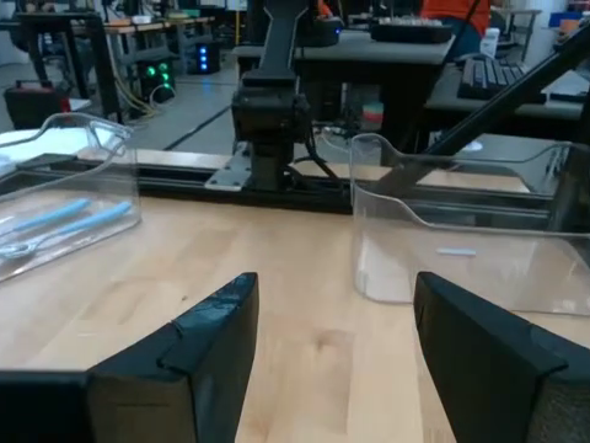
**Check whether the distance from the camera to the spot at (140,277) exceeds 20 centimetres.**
Yes.

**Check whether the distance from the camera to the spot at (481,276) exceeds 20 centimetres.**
Yes.

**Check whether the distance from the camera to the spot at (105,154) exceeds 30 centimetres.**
Yes.

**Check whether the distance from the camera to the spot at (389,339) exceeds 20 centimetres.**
Yes.

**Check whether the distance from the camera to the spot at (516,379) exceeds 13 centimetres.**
No.

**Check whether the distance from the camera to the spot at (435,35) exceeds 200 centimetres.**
No.

